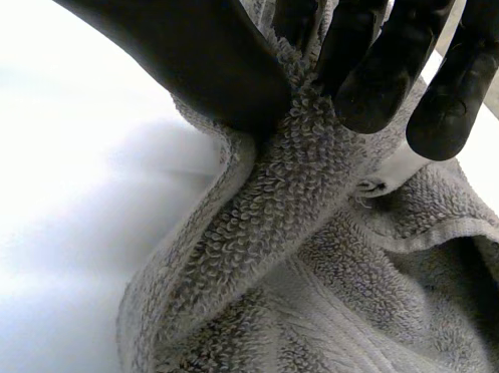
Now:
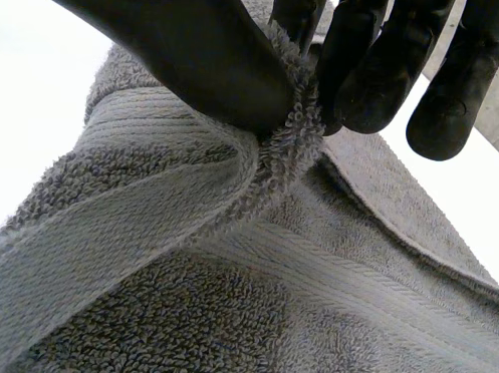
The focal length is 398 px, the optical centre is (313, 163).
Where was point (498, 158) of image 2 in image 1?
out of view
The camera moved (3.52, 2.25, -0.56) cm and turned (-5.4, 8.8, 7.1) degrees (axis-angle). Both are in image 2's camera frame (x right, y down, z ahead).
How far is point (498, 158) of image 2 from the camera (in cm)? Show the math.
Same point in image 1: out of view, so can't triangulate
Depth by eye ≈ 63.2 cm
